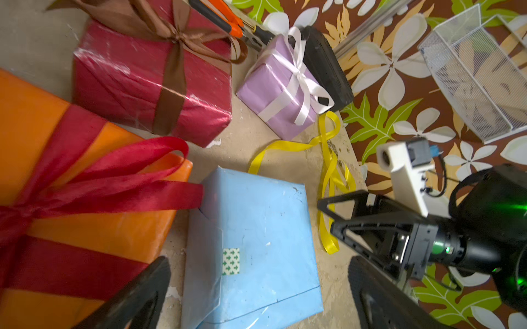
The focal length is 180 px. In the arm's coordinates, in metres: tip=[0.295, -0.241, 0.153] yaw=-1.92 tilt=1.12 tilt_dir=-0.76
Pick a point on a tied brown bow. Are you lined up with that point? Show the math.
Tied brown bow: at (129, 16)
Spot straight below the gripper: (208, 268)
Gap right in the image ≈ -0.104 m
Gap up in the image ≈ 0.178 m
Image right, in the arm's axes = (cos(yaw), sin(yaw)) = (cos(-1.92), sin(-1.92)) = (-0.342, -0.940)
Image up, in the arm's axes = (-sin(yaw), cos(yaw)) = (0.940, -0.342)
Move = gap right × image right + gap up × image up = -0.104 × (-0.342, -0.940) + 0.178 × (0.940, -0.342) = (0.203, 0.037) m
New position = tip + move = (0.295, -0.241) + (0.203, 0.037) = (0.498, -0.204) m
Distance to move = √(0.203² + 0.037²) = 0.206 m
Lined up (within 0.02 m)? 0.206 ≥ 0.02, so no
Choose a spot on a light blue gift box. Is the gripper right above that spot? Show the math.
Light blue gift box: at (251, 215)
Spot straight below the gripper: (208, 268)
Gap right in the image ≈ 0.038 m
Gap up in the image ≈ 0.042 m
Image right, in the arm's axes = (cos(yaw), sin(yaw)) = (cos(-1.92), sin(-1.92)) = (-0.342, -0.940)
Image up, in the arm's axes = (-sin(yaw), cos(yaw)) = (0.940, -0.342)
Move = gap right × image right + gap up × image up = 0.038 × (-0.342, -0.940) + 0.042 × (0.940, -0.342) = (0.026, -0.050) m
New position = tip + move = (0.295, -0.241) + (0.026, -0.050) = (0.321, -0.291) m
Distance to move = √(0.026² + (-0.050)²) = 0.056 m
Lined up (within 0.02 m)? 0.056 ≥ 0.02, so no
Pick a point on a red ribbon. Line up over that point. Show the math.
Red ribbon: at (121, 193)
Spot straight below the gripper: (208, 268)
Gap right in the image ≈ -0.066 m
Gap up in the image ≈ 0.037 m
Image right, in the arm's axes = (cos(yaw), sin(yaw)) = (cos(-1.92), sin(-1.92)) = (-0.342, -0.940)
Image up, in the arm's axes = (-sin(yaw), cos(yaw)) = (0.940, -0.342)
Move = gap right × image right + gap up × image up = -0.066 × (-0.342, -0.940) + 0.037 × (0.940, -0.342) = (0.057, 0.049) m
New position = tip + move = (0.295, -0.241) + (0.057, 0.049) = (0.352, -0.192) m
Distance to move = √(0.057² + 0.049²) = 0.075 m
Already lined up (within 0.02 m)? 0.075 ≥ 0.02, so no
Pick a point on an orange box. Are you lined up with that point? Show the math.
Orange box: at (129, 235)
Spot straight below the gripper: (208, 268)
Gap right in the image ≈ -0.055 m
Gap up in the image ≈ 0.016 m
Image right, in the arm's axes = (cos(yaw), sin(yaw)) = (cos(-1.92), sin(-1.92)) = (-0.342, -0.940)
Image up, in the arm's axes = (-sin(yaw), cos(yaw)) = (0.940, -0.342)
Move = gap right × image right + gap up × image up = -0.055 × (-0.342, -0.940) + 0.016 × (0.940, -0.342) = (0.034, 0.046) m
New position = tip + move = (0.295, -0.241) + (0.034, 0.046) = (0.329, -0.195) m
Distance to move = √(0.034² + 0.046²) = 0.057 m
Lined up (within 0.02 m)? 0.057 ≥ 0.02, so no
